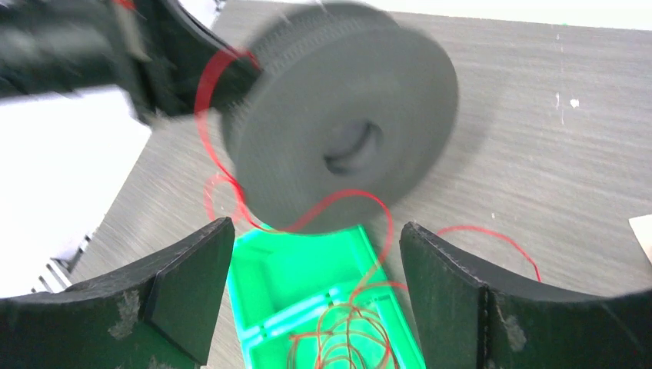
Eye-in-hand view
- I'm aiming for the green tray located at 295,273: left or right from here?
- Going by the photo, left.
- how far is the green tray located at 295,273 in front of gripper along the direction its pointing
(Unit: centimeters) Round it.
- I'd say 13 cm.
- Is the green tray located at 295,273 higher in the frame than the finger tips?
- No.
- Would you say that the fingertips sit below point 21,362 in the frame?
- No.
